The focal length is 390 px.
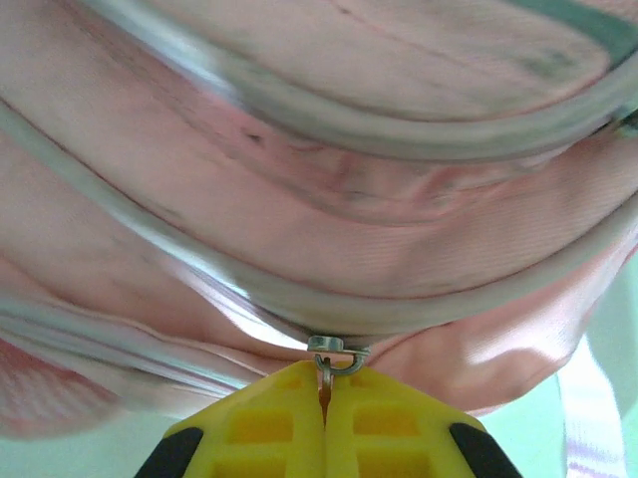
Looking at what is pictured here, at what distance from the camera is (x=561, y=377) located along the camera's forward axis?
0.689 ft

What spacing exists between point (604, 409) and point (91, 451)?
0.259 metres

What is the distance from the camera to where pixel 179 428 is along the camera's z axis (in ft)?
0.209

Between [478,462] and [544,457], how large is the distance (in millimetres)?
202

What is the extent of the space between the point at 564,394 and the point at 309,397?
200mm

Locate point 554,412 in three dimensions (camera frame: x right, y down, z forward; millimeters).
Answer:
(127, 94, 210)

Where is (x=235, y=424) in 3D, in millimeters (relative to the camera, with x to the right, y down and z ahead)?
(-14, 32, 66)

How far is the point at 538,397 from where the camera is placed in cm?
20.8

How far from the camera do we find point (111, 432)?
16.9 centimetres

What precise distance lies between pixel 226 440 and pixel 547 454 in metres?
0.218

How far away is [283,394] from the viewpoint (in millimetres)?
75

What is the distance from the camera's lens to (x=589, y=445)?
21.1 centimetres

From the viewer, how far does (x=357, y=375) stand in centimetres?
8.3

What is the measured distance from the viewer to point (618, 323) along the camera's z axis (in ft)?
0.719

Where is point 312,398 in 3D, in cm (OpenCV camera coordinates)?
(-0.1, 3.0, 7.3)

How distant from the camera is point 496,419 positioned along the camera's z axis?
204 mm
